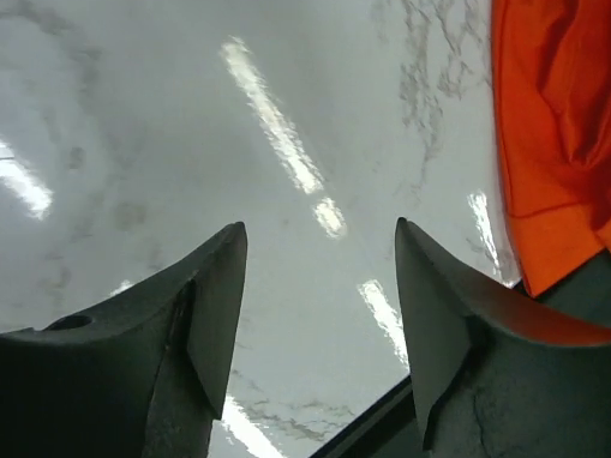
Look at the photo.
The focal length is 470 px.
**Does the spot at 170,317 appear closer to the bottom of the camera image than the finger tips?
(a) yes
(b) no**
a

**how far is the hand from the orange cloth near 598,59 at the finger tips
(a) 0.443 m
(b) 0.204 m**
b

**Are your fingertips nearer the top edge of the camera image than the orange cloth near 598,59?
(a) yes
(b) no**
b

